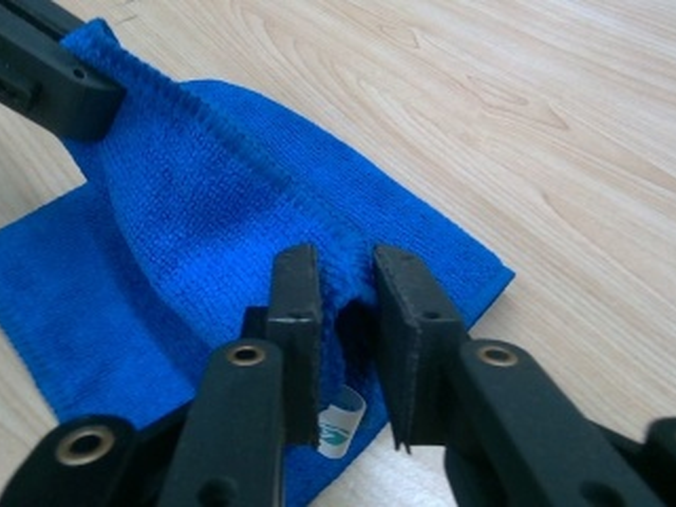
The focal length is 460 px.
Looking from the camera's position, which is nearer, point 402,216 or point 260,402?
point 260,402

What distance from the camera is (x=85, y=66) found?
117 millimetres

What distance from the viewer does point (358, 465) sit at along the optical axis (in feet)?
0.47

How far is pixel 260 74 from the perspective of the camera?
259 millimetres

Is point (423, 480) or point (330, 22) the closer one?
point (423, 480)

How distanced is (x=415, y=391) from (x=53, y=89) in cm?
11.6

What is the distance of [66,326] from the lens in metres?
0.16

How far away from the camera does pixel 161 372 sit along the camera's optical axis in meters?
0.15

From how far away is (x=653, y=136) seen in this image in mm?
243

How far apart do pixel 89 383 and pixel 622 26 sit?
35.9 cm

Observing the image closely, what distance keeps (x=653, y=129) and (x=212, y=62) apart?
0.789ft

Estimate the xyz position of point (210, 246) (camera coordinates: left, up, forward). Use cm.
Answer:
(3.6, 0.2, 12.7)

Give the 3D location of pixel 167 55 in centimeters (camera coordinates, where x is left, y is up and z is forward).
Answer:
(10.2, 11.8, 26.7)

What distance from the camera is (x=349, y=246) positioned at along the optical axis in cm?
10.1

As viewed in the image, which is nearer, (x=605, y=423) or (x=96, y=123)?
(x=96, y=123)

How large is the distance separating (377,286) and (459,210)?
0.12 m

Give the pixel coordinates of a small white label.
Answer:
(341, 419)

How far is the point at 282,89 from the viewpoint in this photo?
0.826ft
